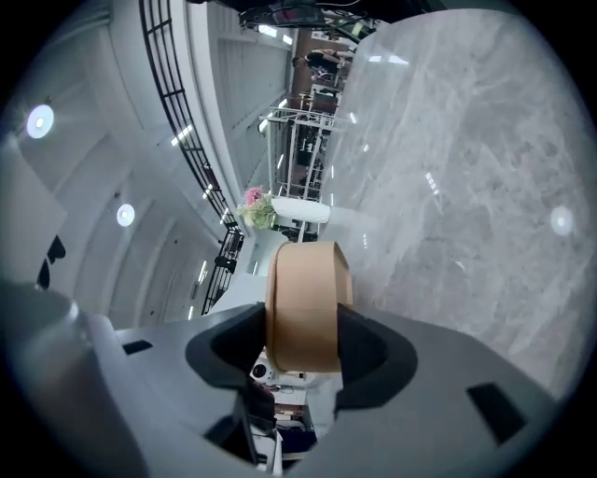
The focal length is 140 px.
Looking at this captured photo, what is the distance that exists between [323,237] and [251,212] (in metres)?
0.27

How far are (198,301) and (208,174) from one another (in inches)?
282.09

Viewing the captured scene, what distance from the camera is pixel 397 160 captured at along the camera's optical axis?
0.15 m

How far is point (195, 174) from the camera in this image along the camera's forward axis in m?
2.98

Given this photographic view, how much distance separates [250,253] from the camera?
5.18m

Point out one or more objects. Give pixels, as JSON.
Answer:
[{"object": "counter", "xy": [466, 187]}, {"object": "container", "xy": [308, 299]}]

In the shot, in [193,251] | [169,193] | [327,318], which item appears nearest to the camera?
[327,318]

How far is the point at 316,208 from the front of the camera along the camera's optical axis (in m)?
0.46

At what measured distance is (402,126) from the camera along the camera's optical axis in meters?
0.13

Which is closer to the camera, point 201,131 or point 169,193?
point 201,131

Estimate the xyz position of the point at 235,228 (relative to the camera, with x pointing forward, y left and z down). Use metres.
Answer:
(5.722, 2.678, -0.379)

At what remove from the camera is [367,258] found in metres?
0.20

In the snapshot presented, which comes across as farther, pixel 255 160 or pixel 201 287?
pixel 201 287

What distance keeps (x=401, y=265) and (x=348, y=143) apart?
397 millimetres

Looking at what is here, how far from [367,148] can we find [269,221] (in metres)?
0.36

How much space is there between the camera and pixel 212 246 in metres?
7.56

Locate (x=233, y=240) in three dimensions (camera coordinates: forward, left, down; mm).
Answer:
(5620, 2714, 136)

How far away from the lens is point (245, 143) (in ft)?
10.85
